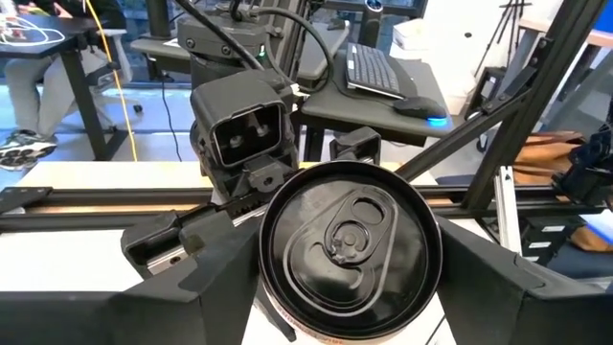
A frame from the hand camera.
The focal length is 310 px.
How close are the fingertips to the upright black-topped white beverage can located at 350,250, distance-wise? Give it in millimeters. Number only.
18
